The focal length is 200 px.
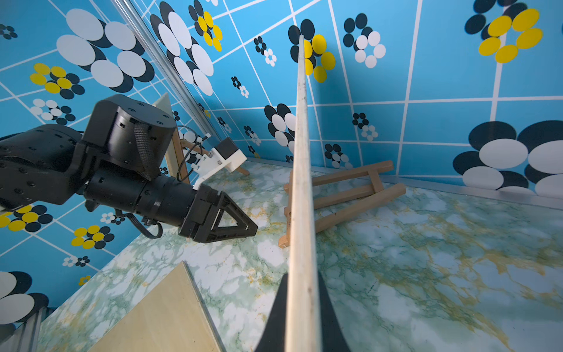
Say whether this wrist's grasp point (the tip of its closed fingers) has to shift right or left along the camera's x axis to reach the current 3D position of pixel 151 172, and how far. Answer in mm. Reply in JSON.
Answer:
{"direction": "left", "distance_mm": 170}

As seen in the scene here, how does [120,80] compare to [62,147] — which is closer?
[62,147]

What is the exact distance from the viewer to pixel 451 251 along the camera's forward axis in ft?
0.97

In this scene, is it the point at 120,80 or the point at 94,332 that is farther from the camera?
the point at 120,80

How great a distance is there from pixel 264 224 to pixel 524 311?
0.42 metres

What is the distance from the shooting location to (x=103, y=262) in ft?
2.20

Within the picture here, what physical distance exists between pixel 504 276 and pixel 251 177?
585mm

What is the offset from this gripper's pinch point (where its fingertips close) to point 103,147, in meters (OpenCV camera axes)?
(-0.207, -0.076, 0.119)

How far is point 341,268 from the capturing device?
33.9cm

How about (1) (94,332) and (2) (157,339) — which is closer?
(2) (157,339)

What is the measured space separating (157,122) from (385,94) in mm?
365

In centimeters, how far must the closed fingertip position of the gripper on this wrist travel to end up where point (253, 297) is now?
31.9

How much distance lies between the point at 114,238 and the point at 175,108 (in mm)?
488

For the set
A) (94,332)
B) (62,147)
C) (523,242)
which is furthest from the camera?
(94,332)

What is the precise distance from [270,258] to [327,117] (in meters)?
0.32

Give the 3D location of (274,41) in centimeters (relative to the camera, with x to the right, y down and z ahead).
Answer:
(-4.1, -26.7, 43.0)

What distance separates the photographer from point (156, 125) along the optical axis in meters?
0.22

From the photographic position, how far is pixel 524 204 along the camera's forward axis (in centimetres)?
30.6

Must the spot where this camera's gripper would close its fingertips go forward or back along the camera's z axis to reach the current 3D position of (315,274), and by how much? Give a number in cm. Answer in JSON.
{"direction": "back", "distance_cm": 2.8}

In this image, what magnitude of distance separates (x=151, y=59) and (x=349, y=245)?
85.7 cm

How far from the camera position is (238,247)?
461 millimetres

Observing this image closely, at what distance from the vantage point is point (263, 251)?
0.42 m

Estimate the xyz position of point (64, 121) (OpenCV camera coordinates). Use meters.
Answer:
(-0.670, -0.138, 0.575)

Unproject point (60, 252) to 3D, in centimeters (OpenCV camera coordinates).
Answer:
(-71.0, 22.9, 60.0)

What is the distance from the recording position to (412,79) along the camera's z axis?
32.8cm

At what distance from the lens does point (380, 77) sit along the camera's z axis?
353 mm

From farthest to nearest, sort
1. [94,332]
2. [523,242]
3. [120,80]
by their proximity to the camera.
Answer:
[120,80]
[94,332]
[523,242]
